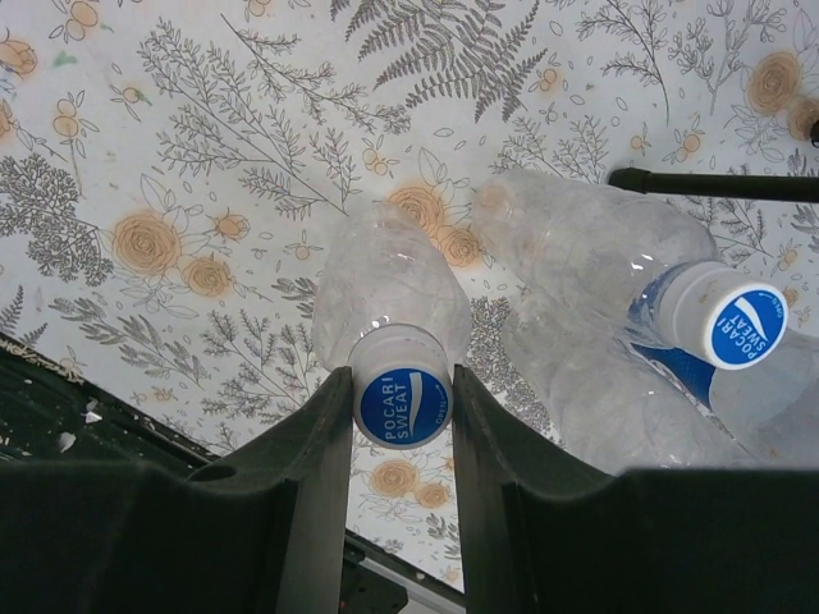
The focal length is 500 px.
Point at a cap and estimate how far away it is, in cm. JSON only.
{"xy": [402, 407], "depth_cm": 13.5}
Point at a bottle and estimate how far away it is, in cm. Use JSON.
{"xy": [384, 288], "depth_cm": 18.5}
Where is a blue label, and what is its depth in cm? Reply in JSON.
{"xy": [678, 365], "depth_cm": 27.5}
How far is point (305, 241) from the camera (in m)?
0.333
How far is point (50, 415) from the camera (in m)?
0.356
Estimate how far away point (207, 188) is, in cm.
31.1
